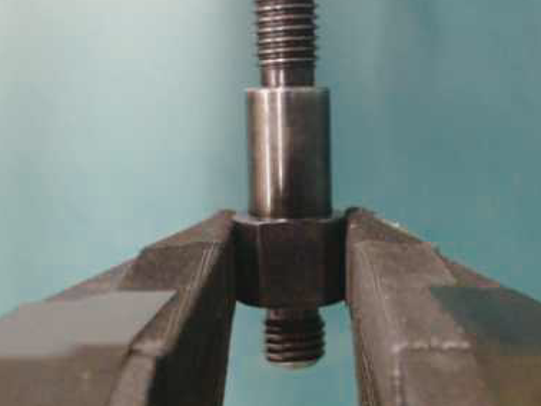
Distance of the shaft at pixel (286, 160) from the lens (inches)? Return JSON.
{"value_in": 6.0}
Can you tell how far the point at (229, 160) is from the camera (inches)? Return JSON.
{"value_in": 9.1}
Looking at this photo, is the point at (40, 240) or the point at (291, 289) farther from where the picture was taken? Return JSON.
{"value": "point at (40, 240)"}
